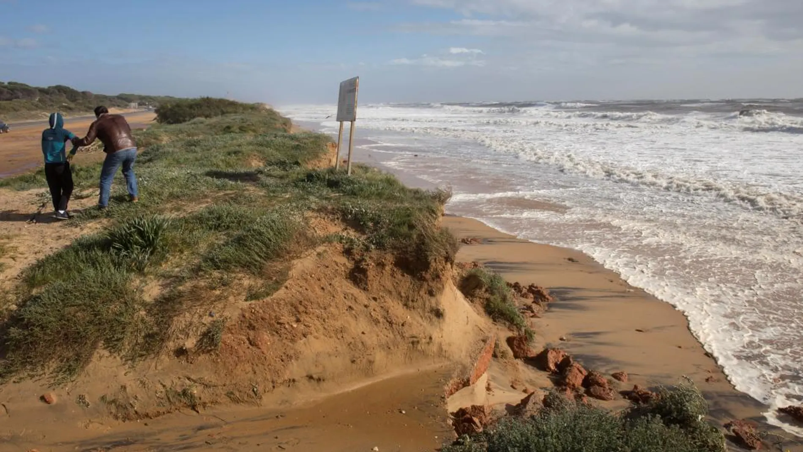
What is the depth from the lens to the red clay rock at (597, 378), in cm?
543.8
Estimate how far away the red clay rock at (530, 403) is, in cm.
459.8
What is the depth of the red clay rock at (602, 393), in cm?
523.0
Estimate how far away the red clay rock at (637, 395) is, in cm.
521.9
